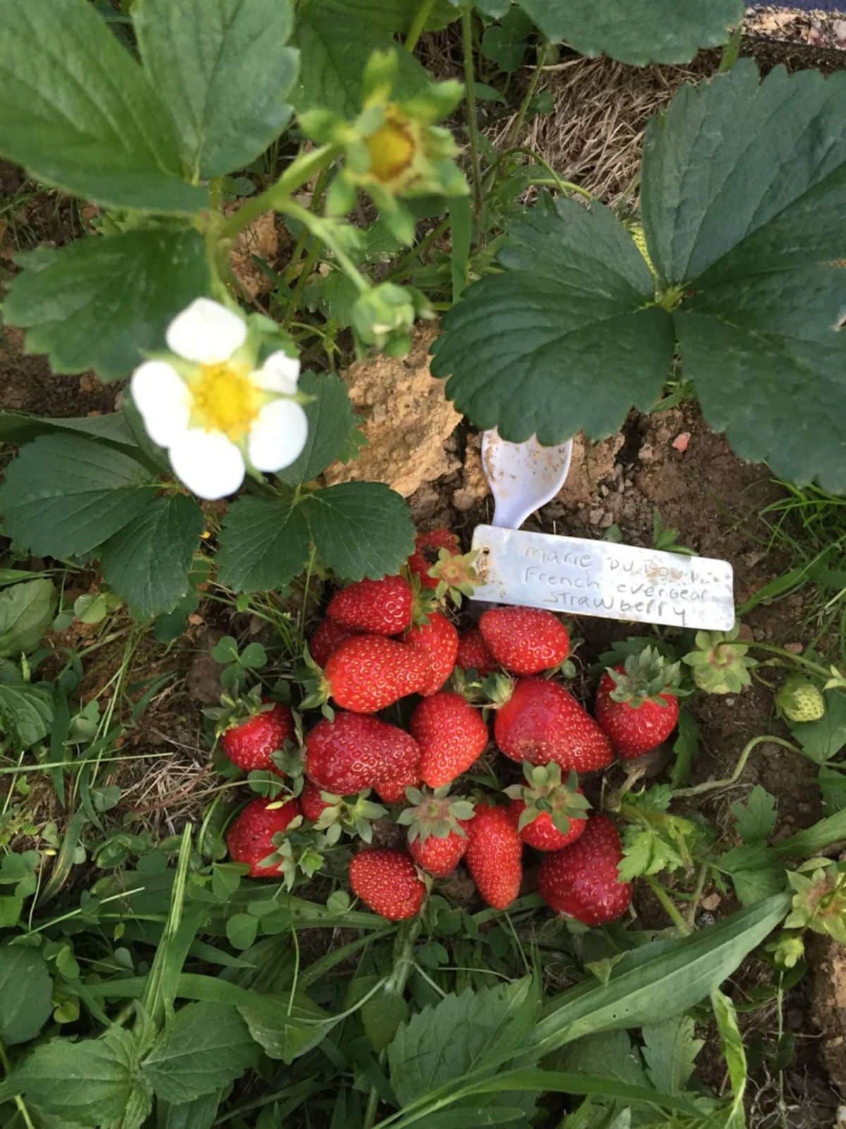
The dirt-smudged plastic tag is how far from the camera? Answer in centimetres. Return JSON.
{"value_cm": 42}
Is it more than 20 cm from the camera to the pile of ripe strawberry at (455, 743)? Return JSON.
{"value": true}
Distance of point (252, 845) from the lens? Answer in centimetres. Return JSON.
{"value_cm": 39}
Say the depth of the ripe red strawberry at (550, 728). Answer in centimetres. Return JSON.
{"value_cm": 40}
